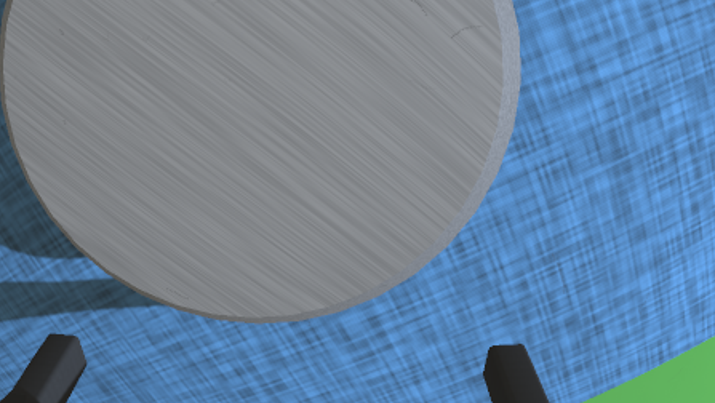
Seen from the camera, the spot at pixel [123, 298] lies further off than the can at [259, 111] by about 0.051 m.
The estimated depth of the spot at pixel [698, 191] from the camera is 0.116 m.
The distance between the lens and the spot at pixel [560, 13] is 0.100 m.
Of the spot at pixel [176, 151] and the spot at pixel [667, 320], the more remote from the camera is the spot at pixel [667, 320].
The spot at pixel [87, 271] has a depth from the camera of 0.121 m.
In camera coordinates, the spot at pixel [541, 123] has a depth of 0.109 m.
